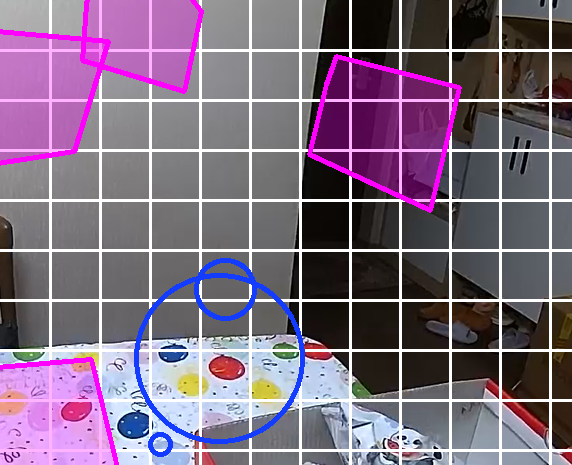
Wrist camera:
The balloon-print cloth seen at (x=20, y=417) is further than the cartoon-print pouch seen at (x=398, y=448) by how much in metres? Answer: 0.16 m
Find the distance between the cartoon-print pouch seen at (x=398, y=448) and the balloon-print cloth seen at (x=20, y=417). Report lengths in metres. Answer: 0.39 m
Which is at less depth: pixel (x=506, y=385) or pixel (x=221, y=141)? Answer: Pixel (x=221, y=141)
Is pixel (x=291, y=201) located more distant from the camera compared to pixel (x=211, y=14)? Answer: Yep
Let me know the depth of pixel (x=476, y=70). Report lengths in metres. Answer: 2.84 m
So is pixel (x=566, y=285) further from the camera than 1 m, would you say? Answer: Yep
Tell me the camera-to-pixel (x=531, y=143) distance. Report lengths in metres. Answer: 2.20 m
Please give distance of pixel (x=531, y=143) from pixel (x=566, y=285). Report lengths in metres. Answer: 0.59 m
